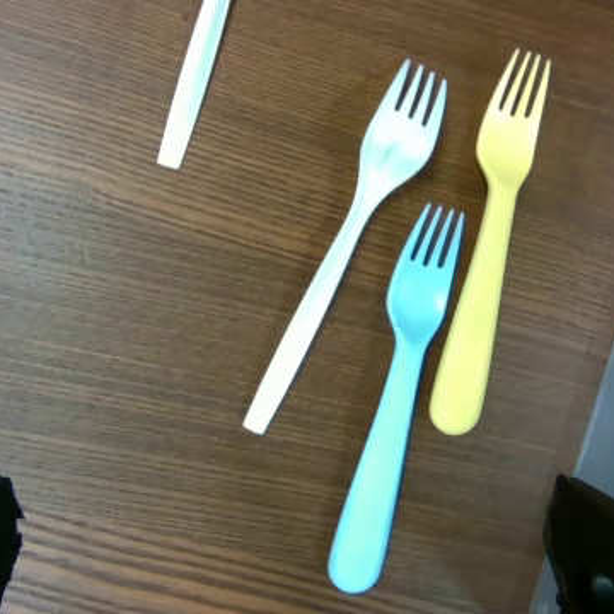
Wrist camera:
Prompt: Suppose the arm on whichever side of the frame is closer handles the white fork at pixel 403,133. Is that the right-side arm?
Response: yes

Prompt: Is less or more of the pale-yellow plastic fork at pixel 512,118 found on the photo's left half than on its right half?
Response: less

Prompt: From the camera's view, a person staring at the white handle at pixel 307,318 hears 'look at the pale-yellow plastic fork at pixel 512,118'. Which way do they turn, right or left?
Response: right

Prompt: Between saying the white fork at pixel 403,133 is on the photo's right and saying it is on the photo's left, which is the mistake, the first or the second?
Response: the second

